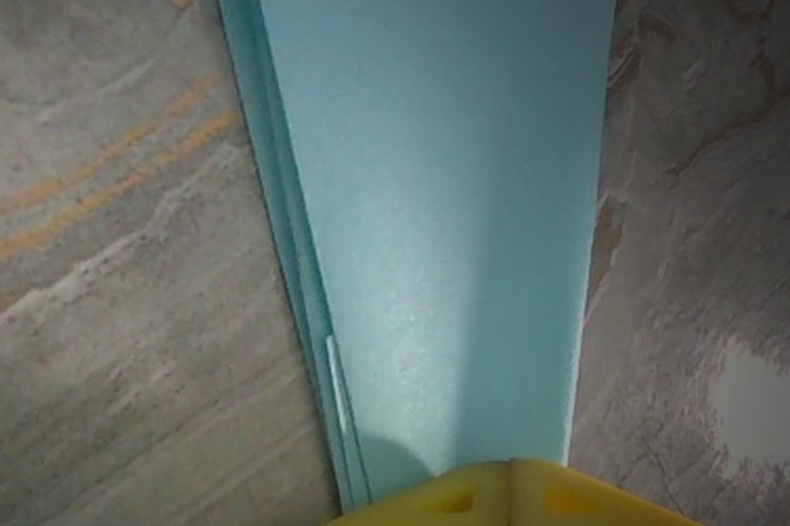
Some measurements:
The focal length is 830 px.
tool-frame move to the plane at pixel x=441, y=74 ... 0.6cm left, 4.7cm up and 1.3cm forward
